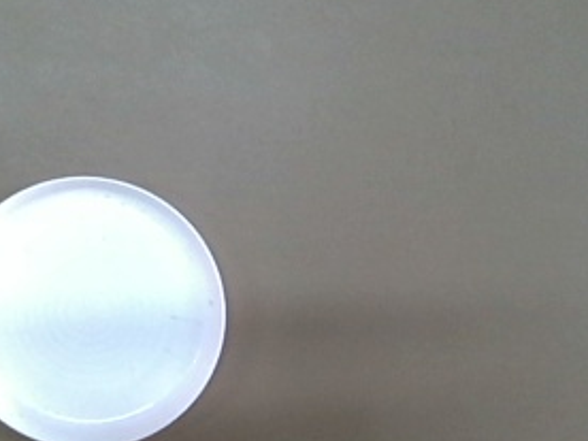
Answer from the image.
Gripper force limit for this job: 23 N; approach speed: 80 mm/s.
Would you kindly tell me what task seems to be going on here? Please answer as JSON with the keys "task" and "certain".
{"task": "unclear, possibly approaching or picking up a plate", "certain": false}
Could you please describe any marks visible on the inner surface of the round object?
A few small dark specks or scuffs
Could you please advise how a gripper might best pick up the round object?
Grip it gently by the rim
What depth would a depth sensor at the camera report for the spot at pixel [86, 314] in cm?
Its depth is about 55 cm.
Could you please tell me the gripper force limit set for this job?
23 N
